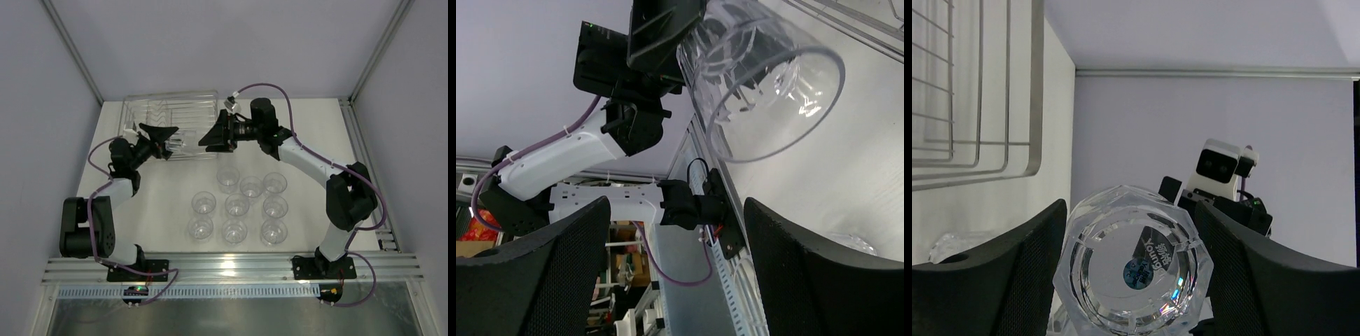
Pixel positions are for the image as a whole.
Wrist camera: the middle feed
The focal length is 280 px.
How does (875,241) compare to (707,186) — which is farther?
(707,186)

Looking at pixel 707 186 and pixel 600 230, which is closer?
pixel 600 230

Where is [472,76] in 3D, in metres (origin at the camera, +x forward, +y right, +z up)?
(0.592, -0.455, 0.199)

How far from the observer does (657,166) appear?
900 mm

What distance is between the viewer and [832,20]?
1.222ft

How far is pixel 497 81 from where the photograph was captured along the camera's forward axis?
1.988ft

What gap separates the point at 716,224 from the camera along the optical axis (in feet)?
1.87

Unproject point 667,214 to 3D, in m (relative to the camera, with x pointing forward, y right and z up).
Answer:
(0.507, -0.026, -0.086)

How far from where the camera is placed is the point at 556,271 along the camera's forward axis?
3.33 inches

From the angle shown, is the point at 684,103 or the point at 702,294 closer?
the point at 702,294

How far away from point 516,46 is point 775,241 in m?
0.66

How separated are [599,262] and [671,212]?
381 mm

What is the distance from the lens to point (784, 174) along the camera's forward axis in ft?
1.42

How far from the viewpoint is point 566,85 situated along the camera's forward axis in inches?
25.07

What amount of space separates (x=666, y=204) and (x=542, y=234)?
41.4 cm

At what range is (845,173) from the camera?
1.102 ft
